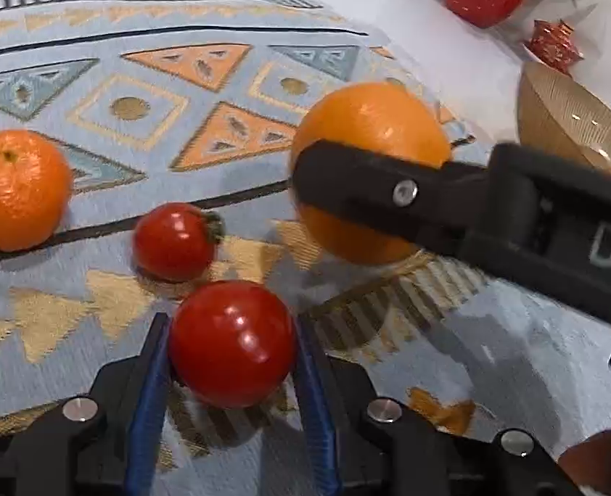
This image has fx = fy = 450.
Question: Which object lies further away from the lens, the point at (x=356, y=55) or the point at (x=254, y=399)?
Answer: the point at (x=356, y=55)

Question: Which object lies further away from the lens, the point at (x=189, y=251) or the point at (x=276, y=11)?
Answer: the point at (x=276, y=11)

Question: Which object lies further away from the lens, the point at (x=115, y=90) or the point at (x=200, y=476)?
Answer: the point at (x=115, y=90)

